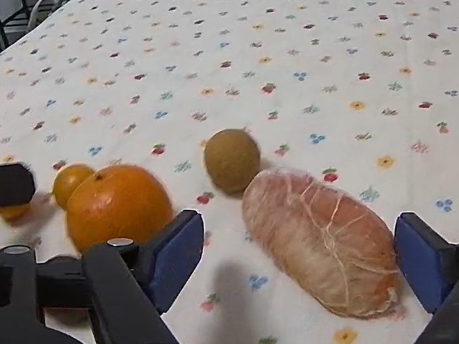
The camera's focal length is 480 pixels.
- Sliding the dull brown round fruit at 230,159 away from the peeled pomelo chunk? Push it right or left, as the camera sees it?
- Left.
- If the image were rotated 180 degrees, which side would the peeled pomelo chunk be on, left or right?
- Left.
